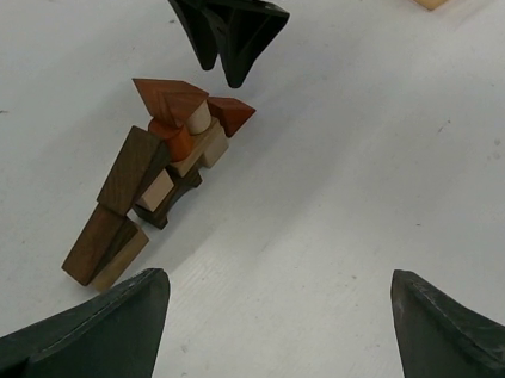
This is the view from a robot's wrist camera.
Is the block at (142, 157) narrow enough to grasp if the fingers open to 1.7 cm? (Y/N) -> N
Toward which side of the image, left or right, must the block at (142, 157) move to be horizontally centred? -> right
